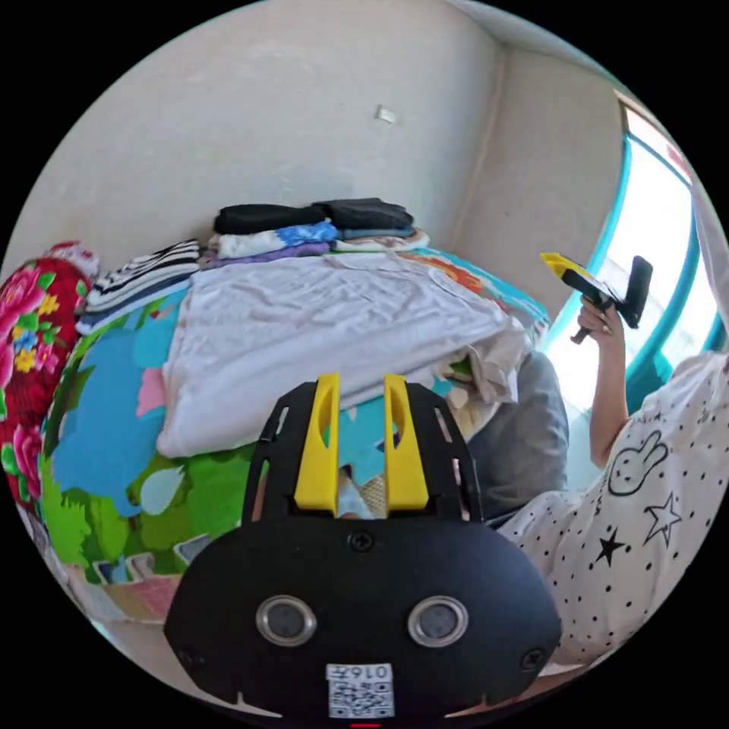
**Camera distance of the surface at (370, 295)?
Options: 102.9 centimeters | 47.5 centimeters**
47.5 centimeters

**What's the depth of the surface at (511, 503) in this frame?
Options: 52.0 centimeters | 15.9 centimeters | 35.0 centimeters | 23.6 centimeters**
35.0 centimeters

**depth of the surface at (355, 223)
Options: 121.3 centimeters | 69.3 centimeters | 39.6 centimeters | 22.7 centimeters**
69.3 centimeters

**Is it more than 30 centimeters from the camera to the surface at (309, 266)?
Options: No | Yes**
Yes

**The surface at (371, 494) nearer to the lens than the surface at (228, 361)?
Options: Yes | No**
Yes

**Distance of the surface at (357, 336) from the lens?
Options: 36.0 centimeters | 68.4 centimeters | 19.0 centimeters | 129.7 centimeters**
36.0 centimeters

